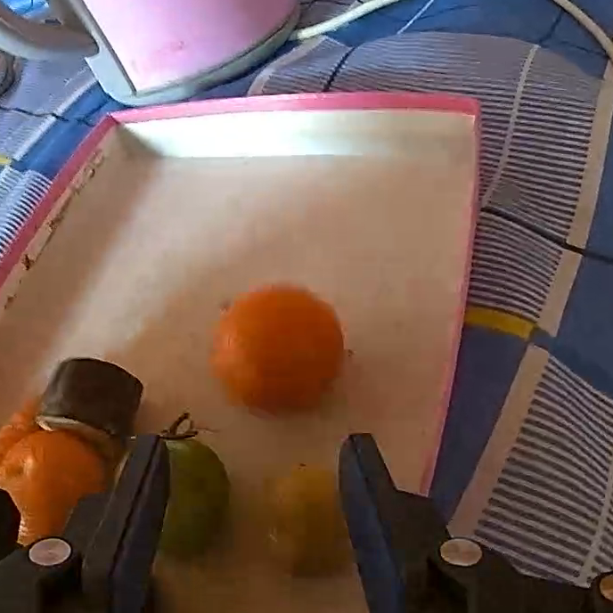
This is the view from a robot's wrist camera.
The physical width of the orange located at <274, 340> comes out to 38 millimetres.
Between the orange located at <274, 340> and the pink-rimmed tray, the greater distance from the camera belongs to the pink-rimmed tray.
